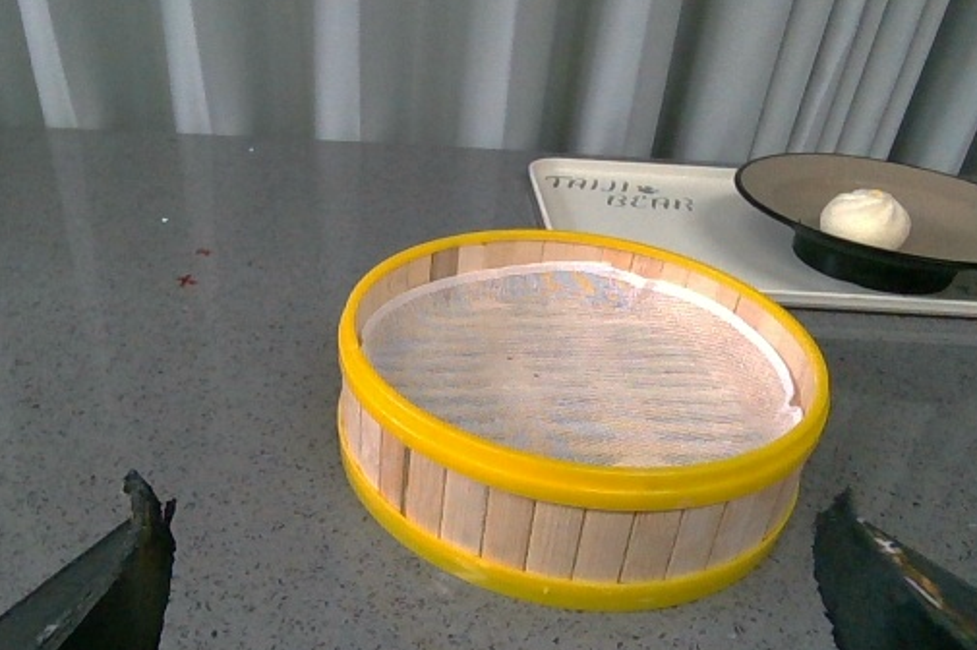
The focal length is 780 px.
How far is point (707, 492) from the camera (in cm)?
27.1
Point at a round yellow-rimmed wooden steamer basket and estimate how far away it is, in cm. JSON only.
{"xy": [536, 527], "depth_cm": 28.1}
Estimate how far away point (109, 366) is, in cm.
42.7
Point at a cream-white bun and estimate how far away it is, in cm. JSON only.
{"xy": [871, 217], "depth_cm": 54.1}
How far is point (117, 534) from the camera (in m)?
0.089
